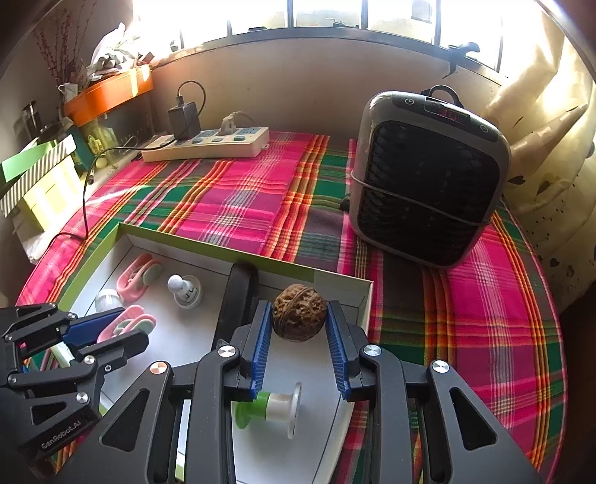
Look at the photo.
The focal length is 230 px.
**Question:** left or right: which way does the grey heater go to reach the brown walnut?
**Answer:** Left.

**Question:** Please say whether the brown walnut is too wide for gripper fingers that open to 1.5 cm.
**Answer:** Yes.

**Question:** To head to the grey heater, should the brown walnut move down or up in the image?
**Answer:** Up.

